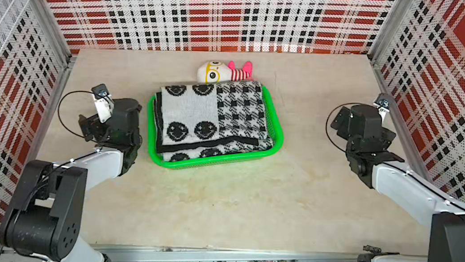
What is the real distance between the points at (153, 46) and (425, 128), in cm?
96.0
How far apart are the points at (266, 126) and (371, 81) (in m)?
0.508
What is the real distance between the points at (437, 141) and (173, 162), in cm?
76.7
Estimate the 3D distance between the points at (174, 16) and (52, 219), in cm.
83.5
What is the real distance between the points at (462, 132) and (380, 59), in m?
0.445
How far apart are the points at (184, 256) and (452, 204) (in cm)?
60.0
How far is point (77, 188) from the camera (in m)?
0.479
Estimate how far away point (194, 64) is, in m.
1.235
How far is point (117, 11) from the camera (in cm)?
113.9
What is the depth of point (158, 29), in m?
1.214
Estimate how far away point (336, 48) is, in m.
1.262
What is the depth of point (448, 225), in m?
0.436
